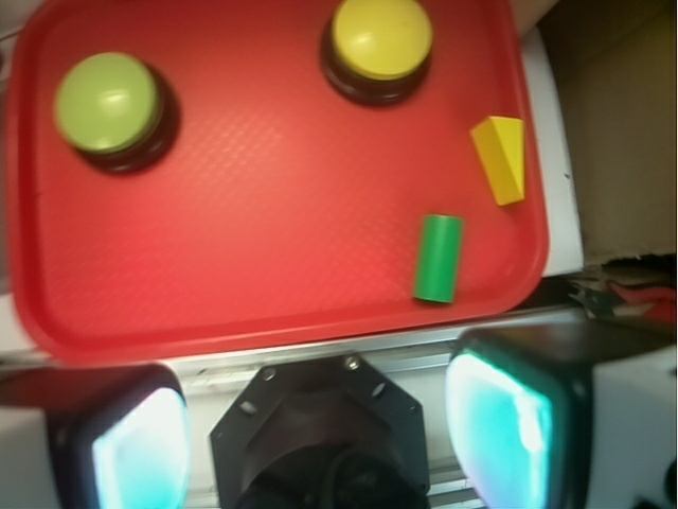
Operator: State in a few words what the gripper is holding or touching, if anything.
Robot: Nothing, the gripper is empty.
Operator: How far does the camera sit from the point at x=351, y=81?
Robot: 269 mm
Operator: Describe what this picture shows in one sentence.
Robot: A red tray holds two domed buttons, one light green and one yellow, along with a yellow wedge-like block and a green cylinder, with parts of a gripper visible at the bottom.
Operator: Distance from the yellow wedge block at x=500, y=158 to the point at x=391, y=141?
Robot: 86 mm
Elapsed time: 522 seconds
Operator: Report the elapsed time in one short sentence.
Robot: The elapsed time is 522 seconds.
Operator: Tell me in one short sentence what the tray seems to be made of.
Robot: The tray seems to be made of plastic.
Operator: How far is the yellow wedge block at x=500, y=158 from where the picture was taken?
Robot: 267 mm
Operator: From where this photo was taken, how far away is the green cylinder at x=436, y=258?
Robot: 258 mm
